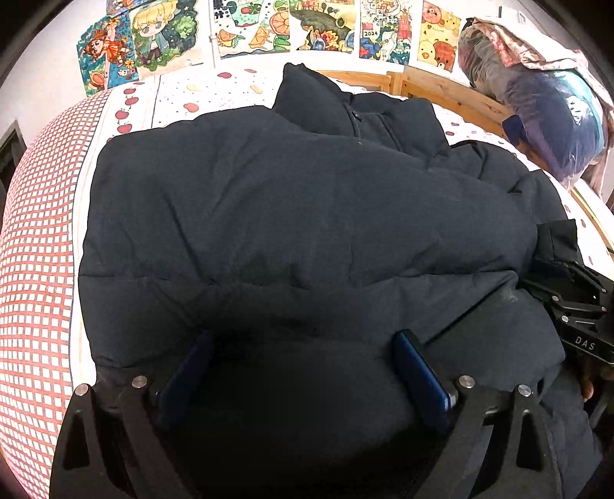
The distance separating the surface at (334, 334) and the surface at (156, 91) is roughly 335 mm.
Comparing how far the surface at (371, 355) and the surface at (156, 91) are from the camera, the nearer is the surface at (371, 355).
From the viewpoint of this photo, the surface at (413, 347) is 92 mm away.
